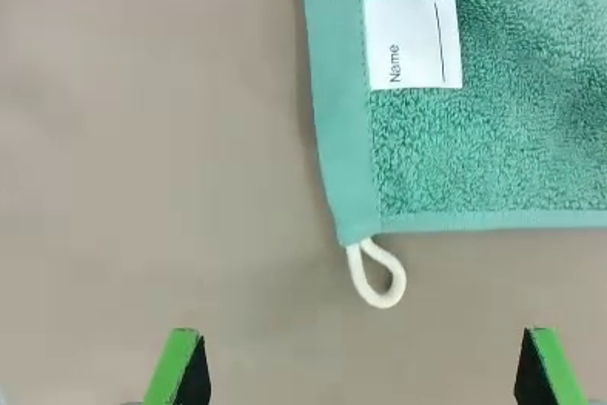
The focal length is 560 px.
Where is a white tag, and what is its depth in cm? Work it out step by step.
Pixel: (412, 43)
Edge pixels: (366, 43), (458, 41)
Size in the image = √((458 - 366)² + (43 - 41)²) = 92 px
Physical size ≈ 3.1 cm
Depth = focal length × physical size / size in the image = 560 × 3.1 / 92 = 18.9 cm
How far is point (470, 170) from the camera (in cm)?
19.5
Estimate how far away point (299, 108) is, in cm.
18.8
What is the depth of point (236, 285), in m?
0.21
